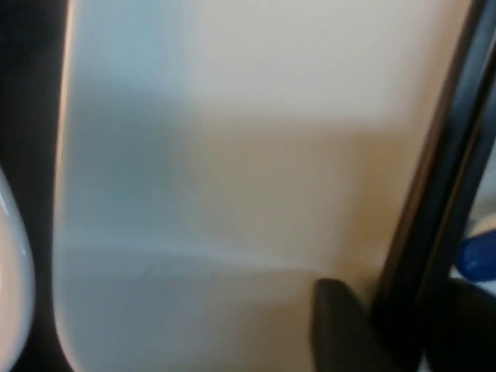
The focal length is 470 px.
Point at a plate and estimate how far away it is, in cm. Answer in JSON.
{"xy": [214, 154], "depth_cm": 11.1}
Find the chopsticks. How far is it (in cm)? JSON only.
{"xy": [454, 129], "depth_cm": 9.8}
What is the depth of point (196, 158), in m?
0.111
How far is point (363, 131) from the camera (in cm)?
10.7
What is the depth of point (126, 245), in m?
0.113
